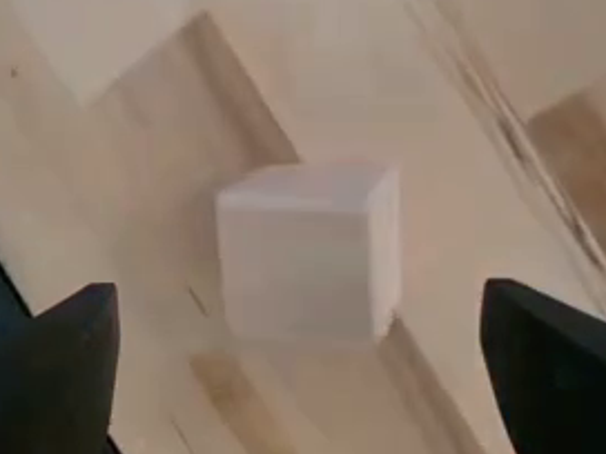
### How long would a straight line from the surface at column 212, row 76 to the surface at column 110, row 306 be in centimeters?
Around 7.6 cm, point to point.

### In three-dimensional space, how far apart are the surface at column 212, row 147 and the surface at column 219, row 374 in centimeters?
They're about 5.9 cm apart.

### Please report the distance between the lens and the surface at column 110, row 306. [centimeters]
The surface at column 110, row 306 sits about 10.1 cm away.

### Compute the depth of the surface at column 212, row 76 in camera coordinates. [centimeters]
It's 16.1 cm away.

